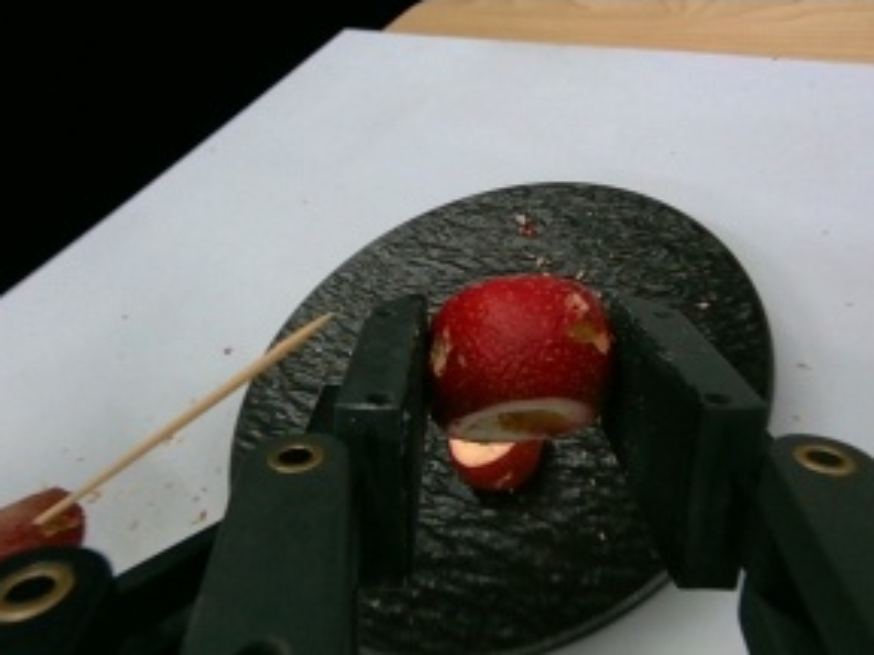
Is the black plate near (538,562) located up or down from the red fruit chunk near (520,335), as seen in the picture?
down
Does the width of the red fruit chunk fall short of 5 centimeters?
yes
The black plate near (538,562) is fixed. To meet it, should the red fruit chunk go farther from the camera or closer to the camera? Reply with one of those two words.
farther
